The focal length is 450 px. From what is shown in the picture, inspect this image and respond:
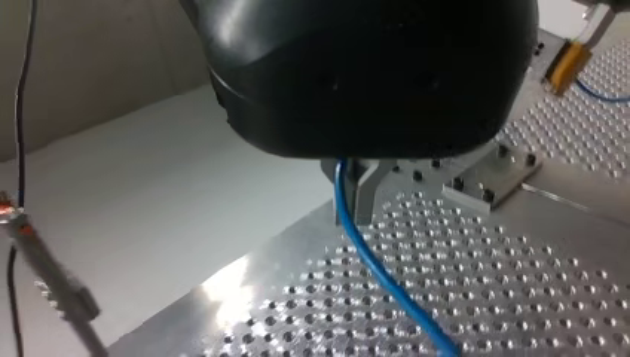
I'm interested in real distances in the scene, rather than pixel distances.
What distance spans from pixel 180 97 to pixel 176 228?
1239mm

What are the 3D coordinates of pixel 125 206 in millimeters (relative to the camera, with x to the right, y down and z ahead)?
(-734, 50, 1709)

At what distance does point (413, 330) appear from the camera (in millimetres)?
309

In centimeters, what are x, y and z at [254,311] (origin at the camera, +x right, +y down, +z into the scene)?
(-4.8, 8.8, 33.3)

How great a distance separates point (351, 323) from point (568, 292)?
0.517 ft

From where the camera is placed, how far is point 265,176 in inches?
70.56

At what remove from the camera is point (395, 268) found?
13.91 inches

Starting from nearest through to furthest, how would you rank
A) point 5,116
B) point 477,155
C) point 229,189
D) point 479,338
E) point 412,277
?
point 479,338 → point 412,277 → point 477,155 → point 229,189 → point 5,116

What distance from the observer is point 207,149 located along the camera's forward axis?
2.02m

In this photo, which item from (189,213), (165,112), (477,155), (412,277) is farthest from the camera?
(165,112)

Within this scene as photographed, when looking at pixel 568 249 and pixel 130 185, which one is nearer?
pixel 568 249

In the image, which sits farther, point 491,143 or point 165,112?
point 165,112

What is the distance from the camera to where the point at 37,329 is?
1.25 meters

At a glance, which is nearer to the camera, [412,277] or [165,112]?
[412,277]

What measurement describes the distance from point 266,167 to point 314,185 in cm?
25.3

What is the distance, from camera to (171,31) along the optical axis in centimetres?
245.5

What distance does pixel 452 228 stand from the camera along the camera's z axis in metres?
0.39

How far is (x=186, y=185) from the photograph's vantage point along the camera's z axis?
178.8 cm

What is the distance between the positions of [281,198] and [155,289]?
21.24 inches

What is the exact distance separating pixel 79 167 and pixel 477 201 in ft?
6.57

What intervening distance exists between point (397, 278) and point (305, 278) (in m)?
0.07

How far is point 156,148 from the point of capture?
2085 millimetres

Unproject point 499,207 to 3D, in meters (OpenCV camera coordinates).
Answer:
(0.160, 0.013, 0.402)
